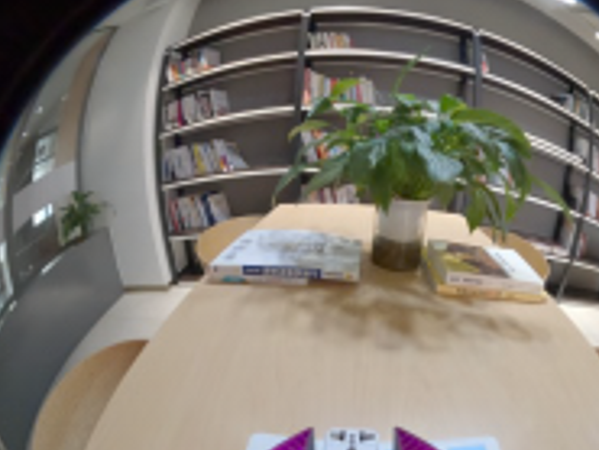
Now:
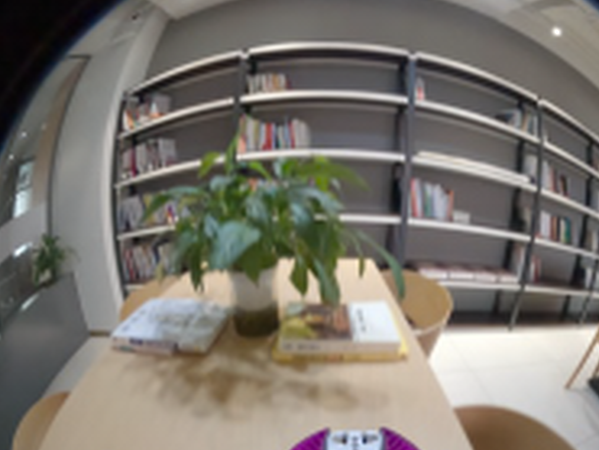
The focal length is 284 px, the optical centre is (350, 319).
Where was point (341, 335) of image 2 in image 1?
[498, 272]
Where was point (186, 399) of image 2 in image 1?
[358, 331]
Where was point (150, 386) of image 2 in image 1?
[294, 320]
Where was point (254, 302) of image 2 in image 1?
[403, 234]
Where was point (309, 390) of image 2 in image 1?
[487, 322]
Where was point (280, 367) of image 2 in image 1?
[446, 300]
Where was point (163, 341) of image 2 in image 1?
[298, 268]
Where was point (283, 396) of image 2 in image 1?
[467, 327]
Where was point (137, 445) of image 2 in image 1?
[309, 393]
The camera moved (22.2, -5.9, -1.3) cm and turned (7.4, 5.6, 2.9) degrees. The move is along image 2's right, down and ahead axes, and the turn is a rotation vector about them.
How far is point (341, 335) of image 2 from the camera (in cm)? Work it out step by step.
Same point in image 1: (498, 272)
Lens distortion: too large to triangulate
Estimated depth ≈ 47.6 cm
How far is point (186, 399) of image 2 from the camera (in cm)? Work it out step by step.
Same point in image 1: (358, 331)
Lens distortion: too large to triangulate
Estimated depth ≈ 35.8 cm
